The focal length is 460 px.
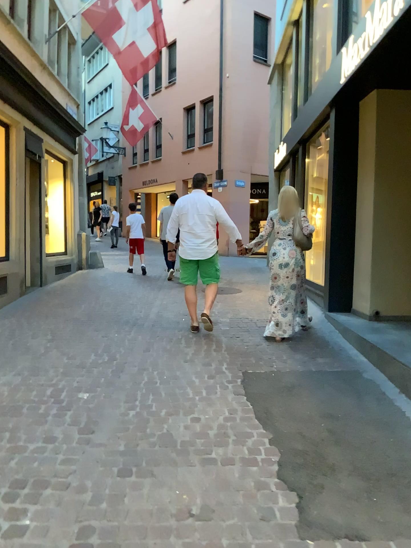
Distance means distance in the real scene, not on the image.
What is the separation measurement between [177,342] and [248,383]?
128 centimetres

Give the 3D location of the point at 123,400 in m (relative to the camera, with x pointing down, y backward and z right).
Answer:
(0.90, -3.24, -0.58)

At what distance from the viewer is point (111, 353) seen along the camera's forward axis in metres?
4.31

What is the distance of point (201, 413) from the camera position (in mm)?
3047

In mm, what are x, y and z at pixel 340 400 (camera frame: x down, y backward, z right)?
(908, -3275, 968)

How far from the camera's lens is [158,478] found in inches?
91.3

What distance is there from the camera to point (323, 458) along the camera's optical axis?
2496 millimetres

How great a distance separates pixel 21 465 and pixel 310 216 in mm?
3666

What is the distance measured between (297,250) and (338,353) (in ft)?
3.77

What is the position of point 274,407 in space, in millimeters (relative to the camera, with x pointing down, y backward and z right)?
(922, -3165, 475)

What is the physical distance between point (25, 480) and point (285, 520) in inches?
50.4

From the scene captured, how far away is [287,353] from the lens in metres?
4.39

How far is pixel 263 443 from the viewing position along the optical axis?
2.66 metres

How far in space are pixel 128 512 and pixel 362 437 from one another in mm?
1456

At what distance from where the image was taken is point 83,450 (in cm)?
257

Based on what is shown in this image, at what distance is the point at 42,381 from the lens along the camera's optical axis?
356cm

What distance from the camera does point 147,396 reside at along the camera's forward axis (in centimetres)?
332

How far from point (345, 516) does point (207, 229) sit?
3.39 m
